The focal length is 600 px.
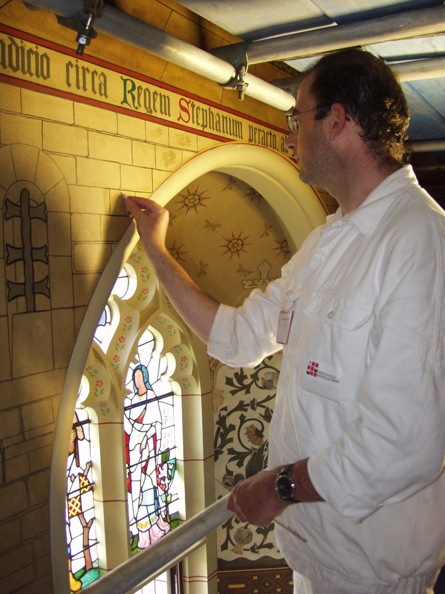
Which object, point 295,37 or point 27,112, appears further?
point 295,37

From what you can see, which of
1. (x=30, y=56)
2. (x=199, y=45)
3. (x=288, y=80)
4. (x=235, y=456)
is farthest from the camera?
(x=235, y=456)

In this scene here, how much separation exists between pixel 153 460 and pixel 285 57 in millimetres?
2564

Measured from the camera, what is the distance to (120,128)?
193 cm

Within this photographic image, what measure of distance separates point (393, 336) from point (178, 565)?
326 centimetres

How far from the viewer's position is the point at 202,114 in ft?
7.93

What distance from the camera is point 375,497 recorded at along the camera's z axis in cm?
116

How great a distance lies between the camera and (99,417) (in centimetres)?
323

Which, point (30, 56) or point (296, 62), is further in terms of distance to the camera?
point (296, 62)

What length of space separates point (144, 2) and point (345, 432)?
162 centimetres

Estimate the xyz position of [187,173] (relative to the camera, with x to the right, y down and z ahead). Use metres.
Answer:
(-0.13, -0.48, 2.32)

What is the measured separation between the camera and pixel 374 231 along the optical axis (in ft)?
4.30

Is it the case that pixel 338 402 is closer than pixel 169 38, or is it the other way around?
pixel 338 402

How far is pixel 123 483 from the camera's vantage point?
3.26 meters

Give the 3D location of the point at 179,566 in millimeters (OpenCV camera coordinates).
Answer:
(-280, 1736, 3877)

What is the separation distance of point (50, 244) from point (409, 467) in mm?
1119

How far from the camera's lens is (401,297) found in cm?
114

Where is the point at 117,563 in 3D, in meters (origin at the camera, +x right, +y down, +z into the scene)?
(-0.57, 1.45, 3.28)

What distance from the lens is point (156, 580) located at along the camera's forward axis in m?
3.79

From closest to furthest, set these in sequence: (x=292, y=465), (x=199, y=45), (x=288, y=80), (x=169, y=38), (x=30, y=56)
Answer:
(x=292, y=465) → (x=30, y=56) → (x=169, y=38) → (x=199, y=45) → (x=288, y=80)

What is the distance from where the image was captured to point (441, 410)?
3.78 ft

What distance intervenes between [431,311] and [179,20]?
167cm

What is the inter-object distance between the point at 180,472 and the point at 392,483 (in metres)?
3.00
